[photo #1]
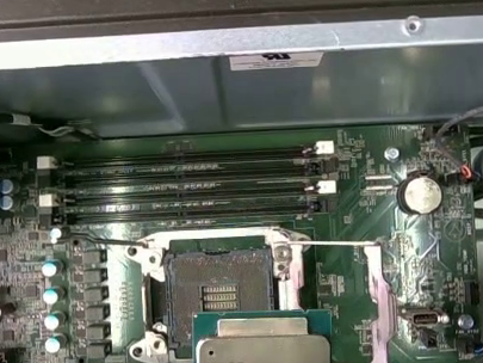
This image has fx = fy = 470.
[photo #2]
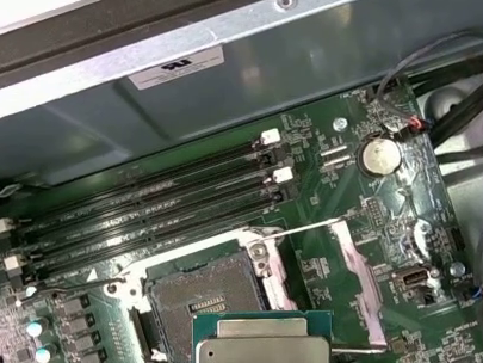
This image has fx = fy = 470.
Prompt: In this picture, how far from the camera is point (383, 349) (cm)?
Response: 24.8cm

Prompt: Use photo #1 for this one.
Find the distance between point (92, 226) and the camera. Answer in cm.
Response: 26.1cm

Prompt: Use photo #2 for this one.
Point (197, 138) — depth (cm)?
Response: 25.9cm

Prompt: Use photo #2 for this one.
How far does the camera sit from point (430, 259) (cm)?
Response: 25.4cm

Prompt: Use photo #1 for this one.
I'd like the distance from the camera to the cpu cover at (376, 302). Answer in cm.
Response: 25.7cm

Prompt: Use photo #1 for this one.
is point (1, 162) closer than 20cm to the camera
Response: no

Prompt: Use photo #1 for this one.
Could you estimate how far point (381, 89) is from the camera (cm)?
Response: 19.1cm

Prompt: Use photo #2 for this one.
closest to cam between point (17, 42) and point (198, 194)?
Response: point (17, 42)

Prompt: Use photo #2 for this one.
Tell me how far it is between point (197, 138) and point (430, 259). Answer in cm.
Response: 14.3cm

